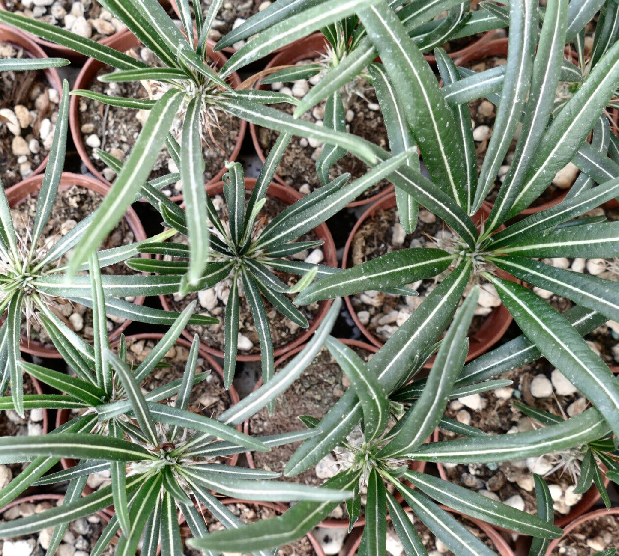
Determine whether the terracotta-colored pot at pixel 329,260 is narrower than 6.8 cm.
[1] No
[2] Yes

[1] No

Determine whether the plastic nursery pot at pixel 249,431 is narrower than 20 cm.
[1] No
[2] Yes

[2] Yes

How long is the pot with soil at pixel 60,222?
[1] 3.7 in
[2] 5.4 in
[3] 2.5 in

[1] 3.7 in

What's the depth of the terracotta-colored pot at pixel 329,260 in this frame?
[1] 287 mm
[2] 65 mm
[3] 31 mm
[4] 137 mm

[1] 287 mm

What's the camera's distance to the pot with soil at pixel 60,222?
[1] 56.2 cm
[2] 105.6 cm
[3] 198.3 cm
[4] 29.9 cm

[4] 29.9 cm

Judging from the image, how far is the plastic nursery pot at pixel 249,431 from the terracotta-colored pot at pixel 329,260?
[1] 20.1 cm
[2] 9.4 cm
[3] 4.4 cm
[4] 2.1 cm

[2] 9.4 cm

